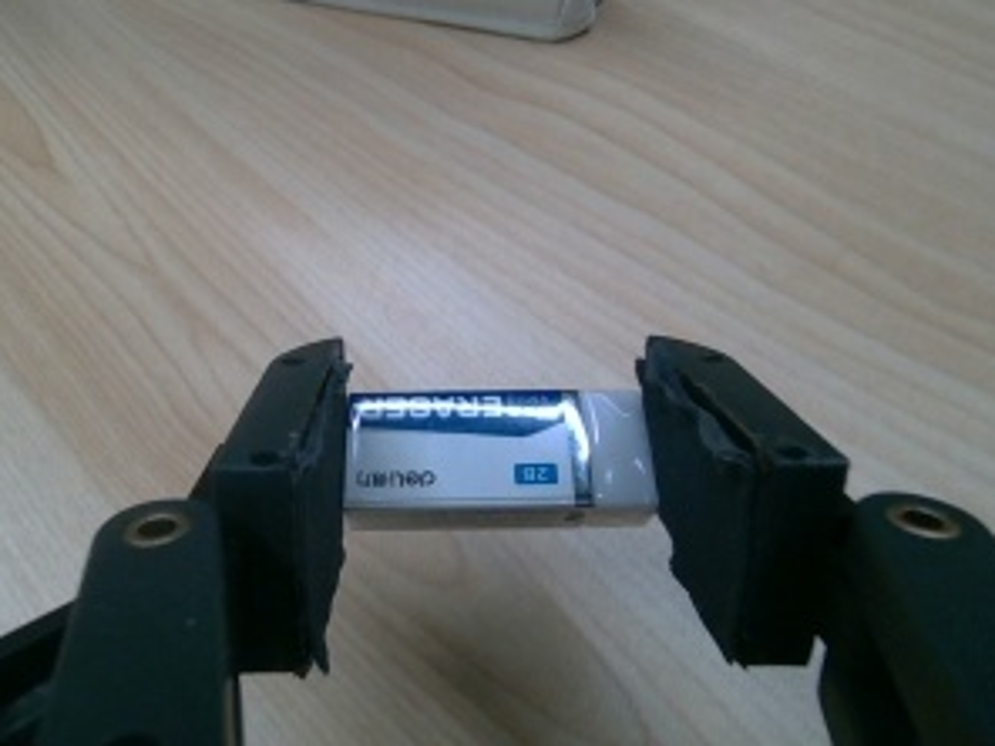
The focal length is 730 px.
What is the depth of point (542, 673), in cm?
12.2
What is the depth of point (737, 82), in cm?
21.7
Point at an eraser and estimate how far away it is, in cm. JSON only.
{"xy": [489, 451], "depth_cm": 8.5}
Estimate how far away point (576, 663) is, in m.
0.123
